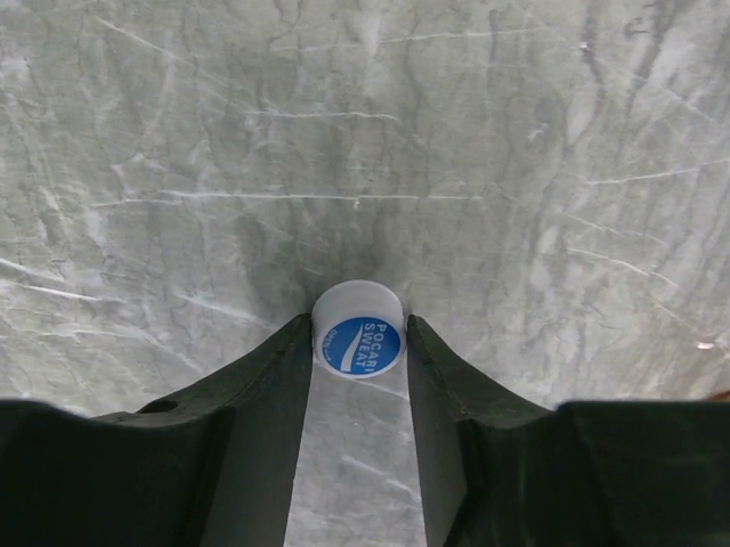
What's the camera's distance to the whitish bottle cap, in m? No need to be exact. 0.13
